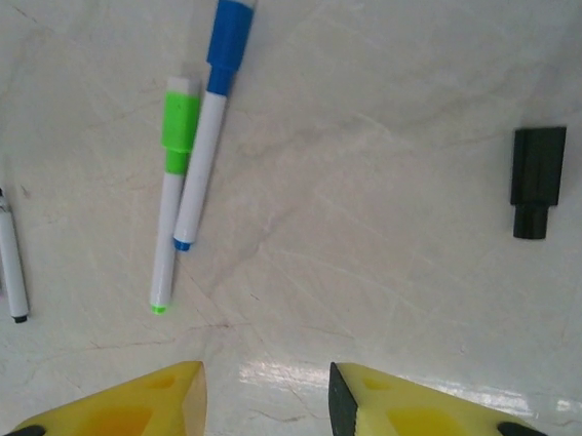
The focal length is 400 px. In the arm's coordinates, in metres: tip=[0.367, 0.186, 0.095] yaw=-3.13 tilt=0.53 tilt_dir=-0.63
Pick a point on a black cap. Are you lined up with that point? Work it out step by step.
Black cap: pixel (539, 147)
Going straight down, the gripper lands at: (351, 288)
Offset right in the picture: about 0.060 m
Offset up in the picture: about 0.054 m
Picture right, in the arm's axes = (cos(yaw), sin(yaw)) = (cos(-3.13), sin(-3.13)) = (-1.000, -0.012)
Picture up, in the arm's axes = (-sin(yaw), cos(yaw)) = (0.012, -1.000)
Move = offset right * picture right + offset up * picture up = 0.060 * (-1.000, -0.012) + 0.054 * (0.012, -1.000) = (-0.059, -0.055) m
Target = tip + move = (0.367, 0.186) + (-0.059, -0.055) = (0.308, 0.131) m
Distance to move = sqrt((-0.059)^2 + (-0.055)^2) = 0.081 m
Lined up (within 0.02 m)? 0.081 >= 0.02, so no
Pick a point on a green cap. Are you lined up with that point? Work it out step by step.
Green cap: pixel (179, 122)
Going straight down, the gripper lands at: (351, 288)
Offset right in the picture: about -0.072 m
Offset up in the picture: about 0.070 m
Picture right, in the arm's axes = (cos(yaw), sin(yaw)) = (cos(-3.13), sin(-3.13)) = (-1.000, -0.012)
Picture up, in the arm's axes = (-sin(yaw), cos(yaw)) = (0.012, -1.000)
Move = offset right * picture right + offset up * picture up = -0.072 * (-1.000, -0.012) + 0.070 * (0.012, -1.000) = (0.073, -0.069) m
Target = tip + move = (0.367, 0.186) + (0.073, -0.069) = (0.440, 0.117) m
Distance to move = sqrt(0.073^2 + (-0.069)^2) = 0.100 m
Lined up (within 0.02 m)? 0.100 >= 0.02, so no
